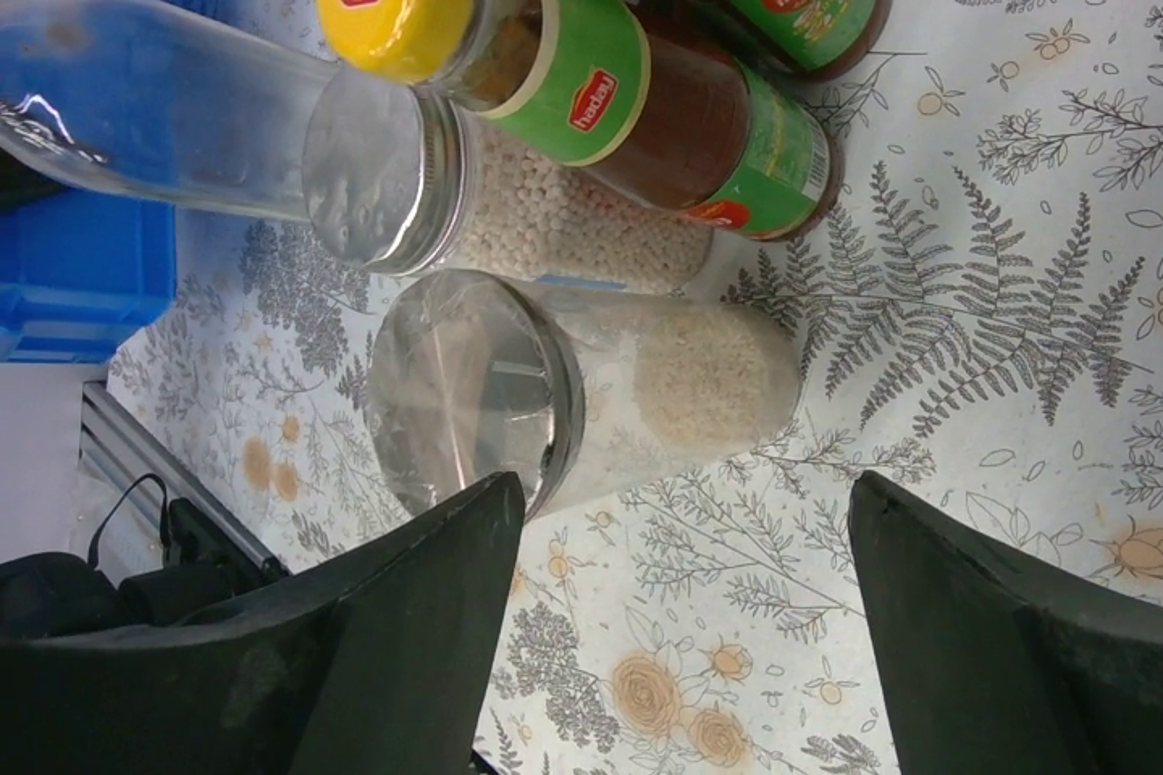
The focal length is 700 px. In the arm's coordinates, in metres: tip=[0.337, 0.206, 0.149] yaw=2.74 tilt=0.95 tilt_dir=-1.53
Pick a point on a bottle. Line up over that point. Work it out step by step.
Bottle: pixel (601, 81)
Going straight down, the gripper lands at: (880, 423)
Error right in the picture ≈ -0.024 m
Error up in the picture ≈ 0.091 m
Picture right, in the arm's axes = (cos(yaw), sin(yaw)) = (cos(2.74), sin(2.74)) = (-0.920, 0.391)
Picture up, in the arm's axes = (-sin(yaw), cos(yaw)) = (-0.391, -0.920)
Move = error right · picture right + error up · picture up = -0.024 · (-0.920, 0.391) + 0.091 · (-0.391, -0.920) = (-0.014, -0.093) m
Goal = tip + move = (0.337, 0.206) + (-0.014, -0.093) = (0.323, 0.113) m
Distance to move = √((-0.014)² + (-0.093)²) = 0.094 m
Lined up to begin with (within 0.02 m)? 0.094 ≥ 0.02, so no
